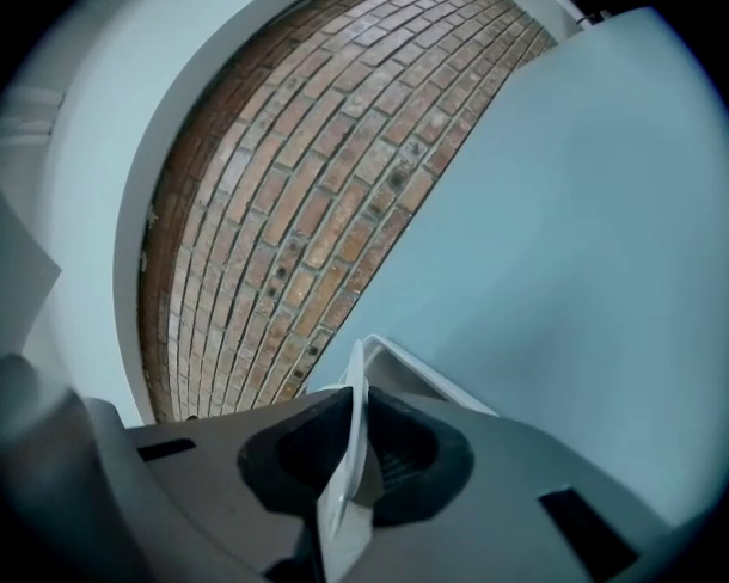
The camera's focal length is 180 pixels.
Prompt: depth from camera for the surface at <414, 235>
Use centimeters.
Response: 35.9 cm

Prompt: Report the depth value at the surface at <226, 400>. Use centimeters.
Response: 55.5 cm

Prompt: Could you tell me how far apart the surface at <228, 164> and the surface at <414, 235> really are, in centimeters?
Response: 48.4 cm

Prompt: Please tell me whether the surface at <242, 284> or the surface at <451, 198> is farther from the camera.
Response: the surface at <242, 284>

